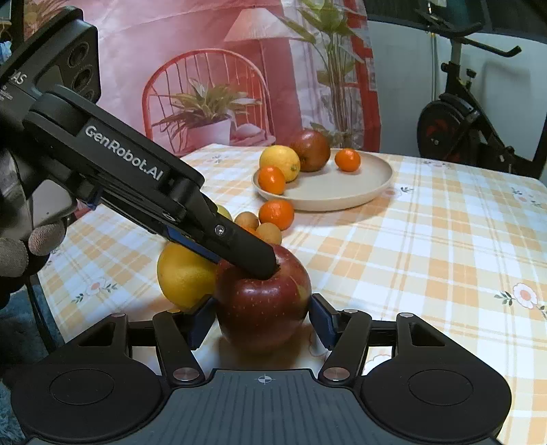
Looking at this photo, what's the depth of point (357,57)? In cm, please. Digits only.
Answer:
75.8
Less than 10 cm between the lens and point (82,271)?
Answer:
no
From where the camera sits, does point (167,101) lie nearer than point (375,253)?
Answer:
no
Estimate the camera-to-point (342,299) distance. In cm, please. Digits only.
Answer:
18.2
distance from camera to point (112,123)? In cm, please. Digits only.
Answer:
7.0
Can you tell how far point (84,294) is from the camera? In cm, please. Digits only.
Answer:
24.1
